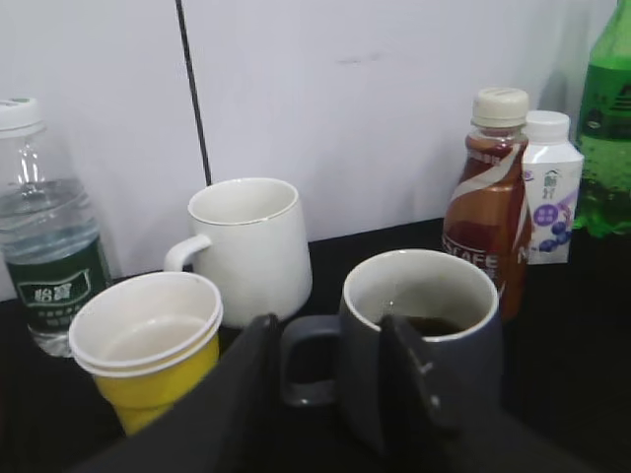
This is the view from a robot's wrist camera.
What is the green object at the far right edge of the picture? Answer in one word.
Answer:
Bottle
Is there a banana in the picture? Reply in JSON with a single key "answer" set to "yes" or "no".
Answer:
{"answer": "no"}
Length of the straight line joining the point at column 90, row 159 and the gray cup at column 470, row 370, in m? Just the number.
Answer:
0.317
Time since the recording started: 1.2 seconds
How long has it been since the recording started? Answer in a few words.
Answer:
1.2 seconds
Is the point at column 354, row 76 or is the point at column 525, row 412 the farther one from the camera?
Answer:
point at column 354, row 76
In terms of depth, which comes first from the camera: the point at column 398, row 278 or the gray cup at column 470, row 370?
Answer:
gray cup at column 470, row 370
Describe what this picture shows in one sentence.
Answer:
Several cups and drink bottles stand on a black surface in front of a pale wall, with dark, blurry gripper fingers at the bottom of the view.
